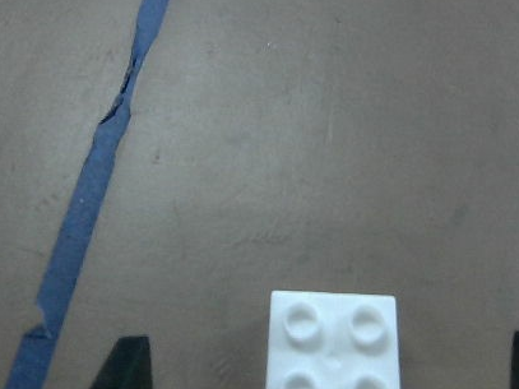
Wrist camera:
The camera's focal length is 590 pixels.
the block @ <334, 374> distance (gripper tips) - 1.9cm
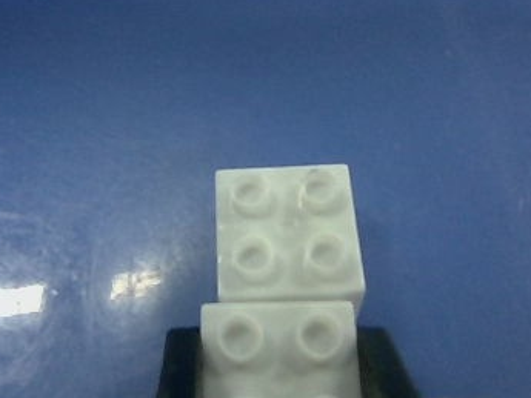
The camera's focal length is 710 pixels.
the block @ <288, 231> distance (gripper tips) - 3.3cm
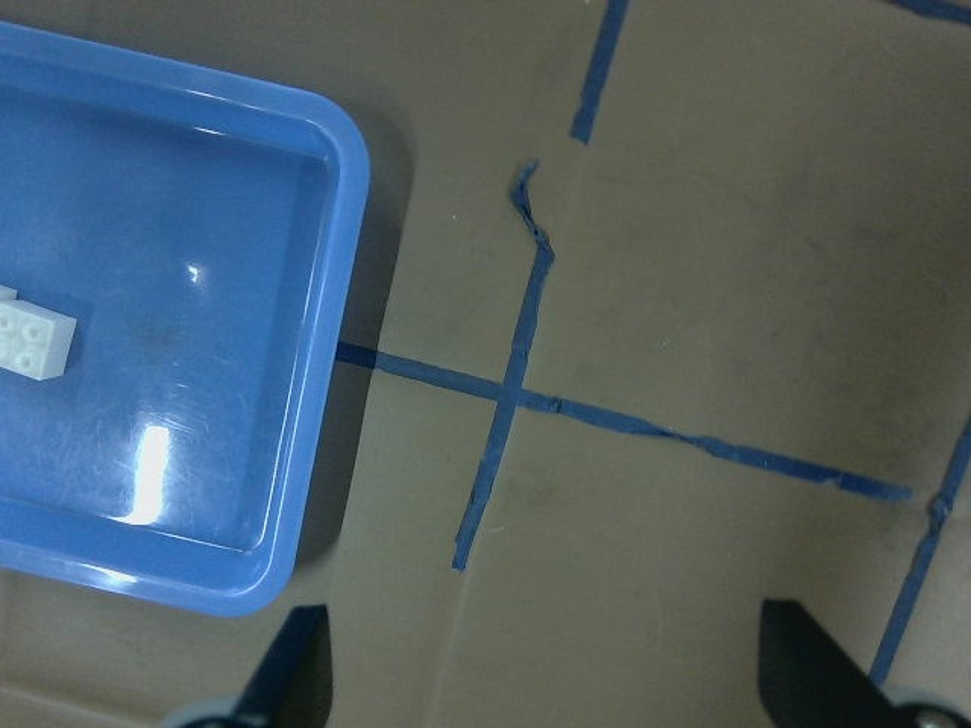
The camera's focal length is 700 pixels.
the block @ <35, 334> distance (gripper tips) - 32.1cm
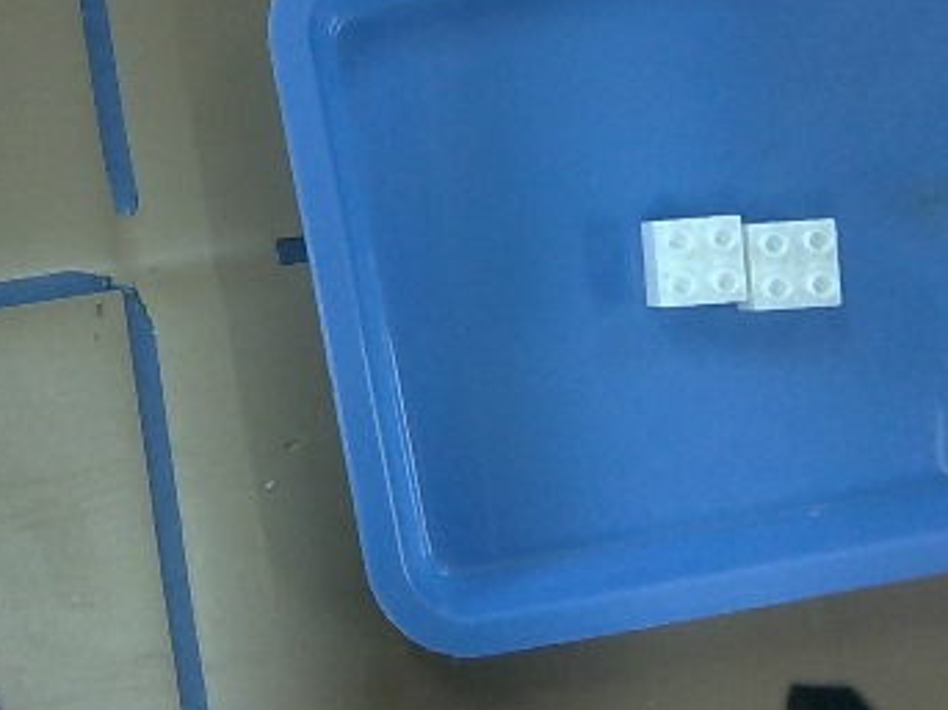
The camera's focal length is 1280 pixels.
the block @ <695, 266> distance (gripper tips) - 33.9cm
